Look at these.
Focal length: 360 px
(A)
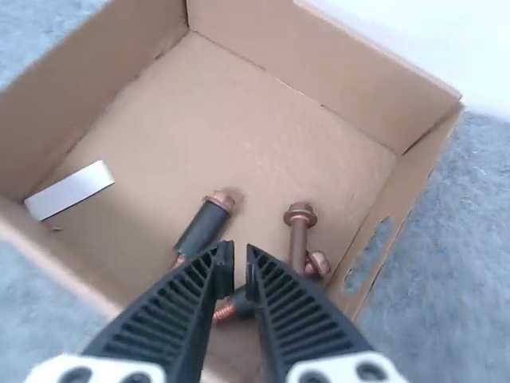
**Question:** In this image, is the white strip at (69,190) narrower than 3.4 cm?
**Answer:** yes

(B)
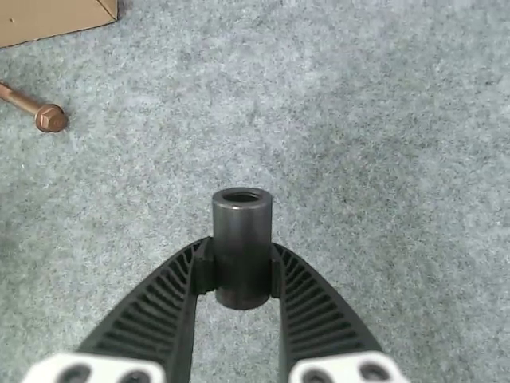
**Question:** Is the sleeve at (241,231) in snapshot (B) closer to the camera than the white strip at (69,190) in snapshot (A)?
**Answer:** yes

